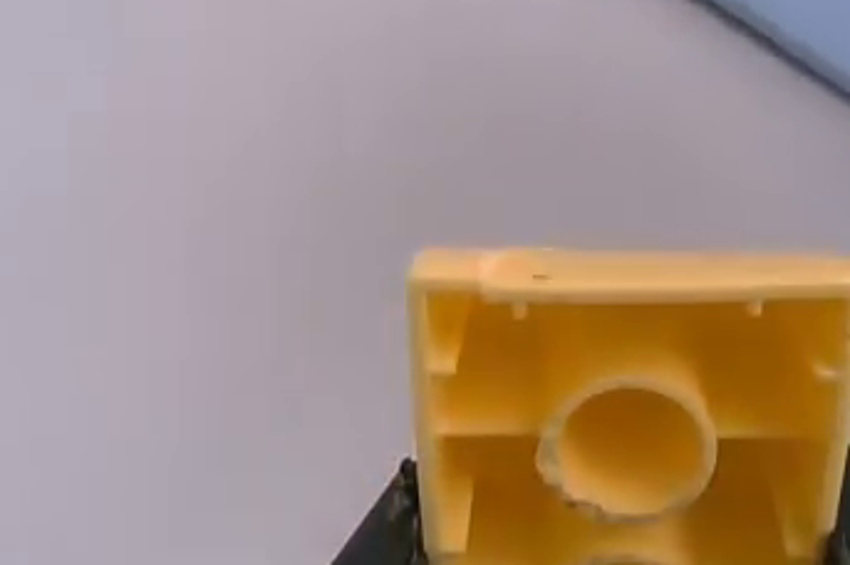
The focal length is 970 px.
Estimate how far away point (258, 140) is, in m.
0.343
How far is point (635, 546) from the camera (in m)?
0.072
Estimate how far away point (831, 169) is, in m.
0.466
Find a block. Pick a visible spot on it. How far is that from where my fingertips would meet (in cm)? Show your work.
Where the fingertips would meet: at (569, 516), depth ≈ 9.5 cm
Block: at (635, 514), depth ≈ 7.2 cm
Ahead = object depth − fingertip depth = 7.2 − 9.5 = -2.3 cm
Right of the fingertips ≈ 0.5 cm
Down from the fingertips ≈ -0.9 cm
Distance = √(ahead² + right² + down²) = √((-2.3)² + 0.5² + (-0.9)²) = 2.5 cm
